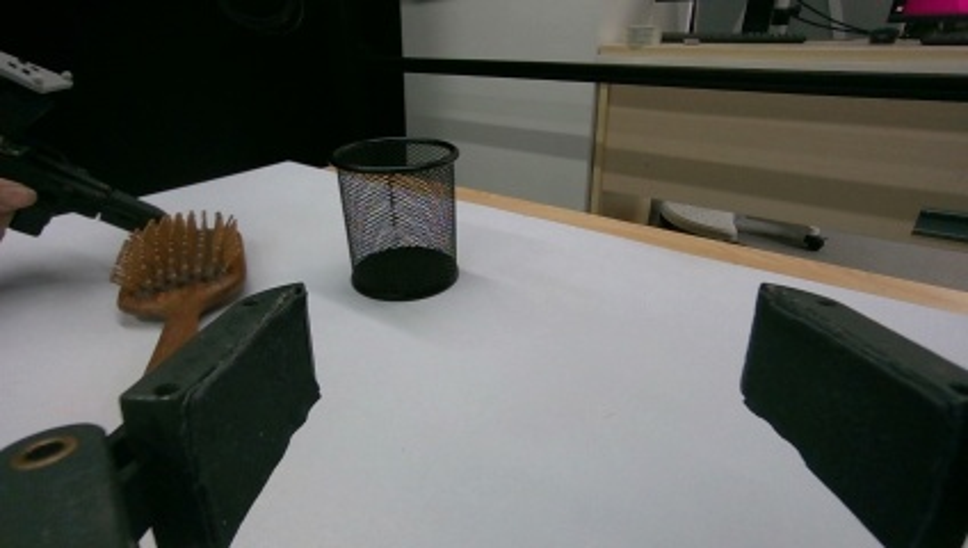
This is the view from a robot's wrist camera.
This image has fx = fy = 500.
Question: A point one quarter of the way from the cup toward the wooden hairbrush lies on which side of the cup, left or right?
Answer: left

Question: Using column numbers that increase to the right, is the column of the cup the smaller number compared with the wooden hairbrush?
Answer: no

